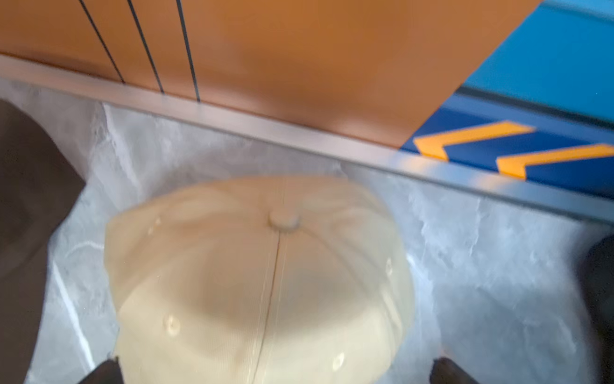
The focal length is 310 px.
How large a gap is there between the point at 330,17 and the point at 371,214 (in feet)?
0.386

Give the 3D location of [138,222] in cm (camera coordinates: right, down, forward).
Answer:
(-9.8, 1.6, 17.4)

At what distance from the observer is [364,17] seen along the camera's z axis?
0.198 metres

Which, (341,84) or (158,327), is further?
(341,84)

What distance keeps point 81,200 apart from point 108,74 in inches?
4.71

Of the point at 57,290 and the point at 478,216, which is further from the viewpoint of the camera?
the point at 478,216

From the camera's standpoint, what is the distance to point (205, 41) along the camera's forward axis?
0.756ft

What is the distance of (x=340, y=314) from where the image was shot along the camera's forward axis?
0.150 m

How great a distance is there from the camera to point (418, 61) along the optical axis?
226 millimetres

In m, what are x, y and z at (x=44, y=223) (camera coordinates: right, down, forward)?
(-0.185, 0.021, 0.203)

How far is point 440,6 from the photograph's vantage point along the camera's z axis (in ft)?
0.614

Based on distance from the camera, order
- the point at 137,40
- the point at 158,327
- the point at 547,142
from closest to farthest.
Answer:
1. the point at 158,327
2. the point at 137,40
3. the point at 547,142

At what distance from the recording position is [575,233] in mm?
313

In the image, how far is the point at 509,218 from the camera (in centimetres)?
30.5

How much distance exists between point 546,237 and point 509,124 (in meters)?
0.109

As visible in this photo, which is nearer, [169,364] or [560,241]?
[169,364]

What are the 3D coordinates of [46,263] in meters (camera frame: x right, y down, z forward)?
(-0.190, 0.049, 0.210)

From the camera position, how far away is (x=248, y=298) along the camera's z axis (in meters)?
0.138

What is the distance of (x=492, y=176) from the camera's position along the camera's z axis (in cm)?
33.4

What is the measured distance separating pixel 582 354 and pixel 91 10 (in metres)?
0.455

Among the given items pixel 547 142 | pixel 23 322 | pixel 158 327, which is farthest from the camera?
pixel 547 142

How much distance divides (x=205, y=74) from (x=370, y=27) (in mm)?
140

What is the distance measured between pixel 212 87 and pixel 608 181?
386 millimetres
